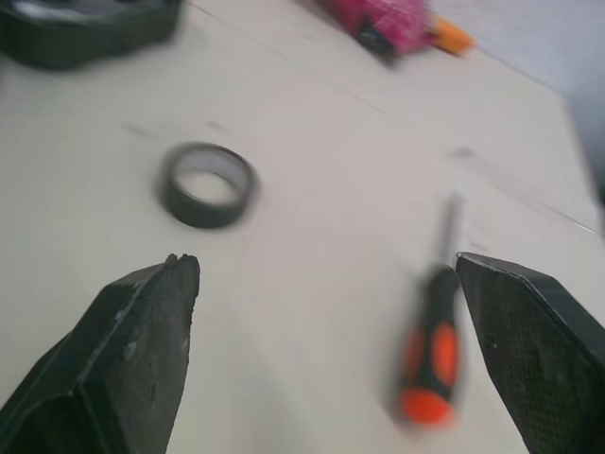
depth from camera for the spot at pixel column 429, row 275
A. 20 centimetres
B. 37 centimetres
A
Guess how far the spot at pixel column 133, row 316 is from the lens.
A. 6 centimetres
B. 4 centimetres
A
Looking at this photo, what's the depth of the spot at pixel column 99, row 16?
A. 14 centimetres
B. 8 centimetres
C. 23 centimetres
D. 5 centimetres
C
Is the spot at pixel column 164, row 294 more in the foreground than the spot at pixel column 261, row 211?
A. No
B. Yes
B
